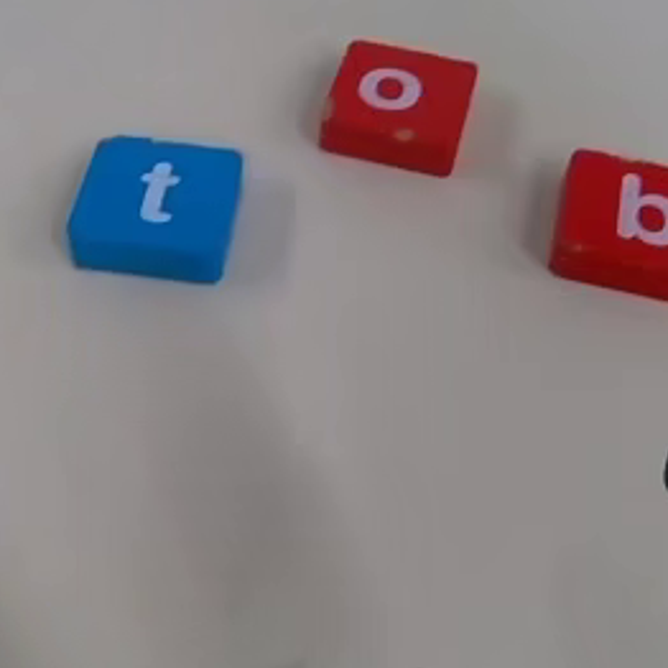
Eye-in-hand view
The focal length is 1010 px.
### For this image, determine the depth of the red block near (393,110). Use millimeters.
Maybe 223 millimeters.

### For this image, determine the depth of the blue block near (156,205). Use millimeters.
Maybe 206 millimeters.

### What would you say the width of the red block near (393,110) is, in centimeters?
Maybe 3.1 centimeters.

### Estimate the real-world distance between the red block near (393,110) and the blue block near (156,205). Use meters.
Roughly 0.059 meters in a straight line.

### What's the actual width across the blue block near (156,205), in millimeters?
About 33 millimeters, judging by the image.

